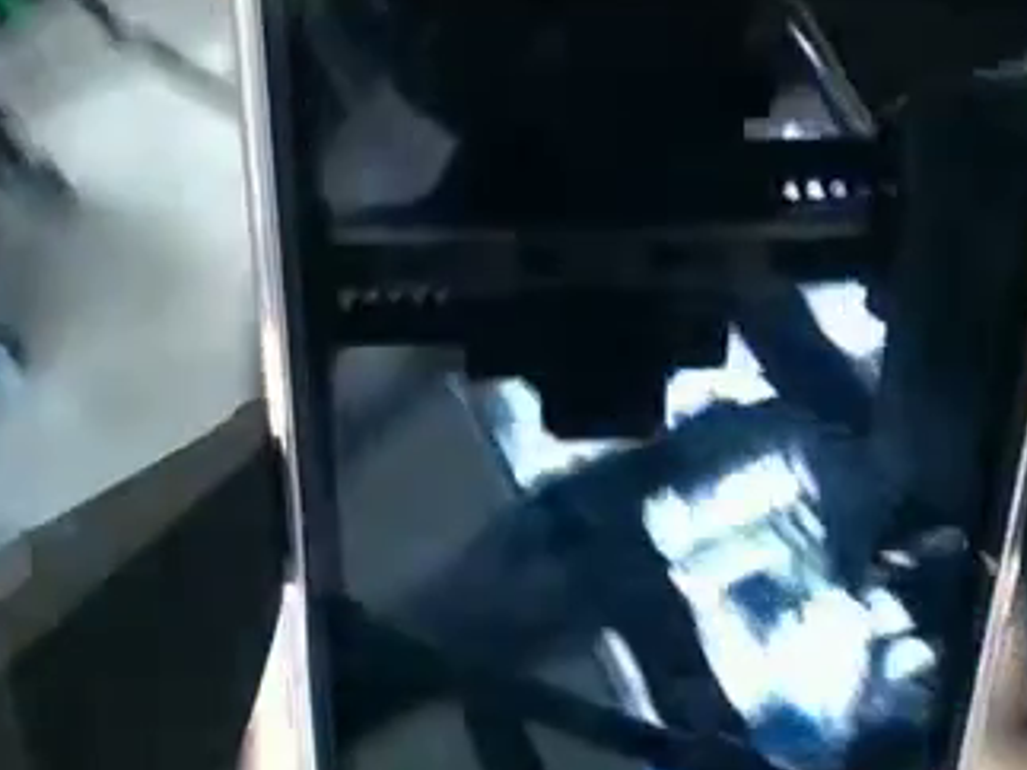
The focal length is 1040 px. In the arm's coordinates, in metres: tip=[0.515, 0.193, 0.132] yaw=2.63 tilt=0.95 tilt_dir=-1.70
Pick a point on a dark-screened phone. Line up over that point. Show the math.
Dark-screened phone: pixel (694, 351)
Spot straight below the gripper: (660, 462)
Gap right in the image ≈ 0.011 m
Gap up in the image ≈ 0.004 m
Image right, in the arm's axes = (cos(yaw), sin(yaw)) = (cos(2.63), sin(2.63)) = (-0.872, 0.490)
Image up, in the arm's axes = (-sin(yaw), cos(yaw)) = (-0.490, -0.872)
Move = gap right × image right + gap up × image up = 0.011 × (-0.872, 0.490) + 0.004 × (-0.490, -0.872) = (-0.012, 0.002) m
Target = tip + move = (0.515, 0.193) + (-0.012, 0.002) = (0.503, 0.195) m
Distance to move = √((-0.012)² + 0.002²) = 0.012 m
Lined up already (within 0.02 m)? 0.012 < 0.02, so yes
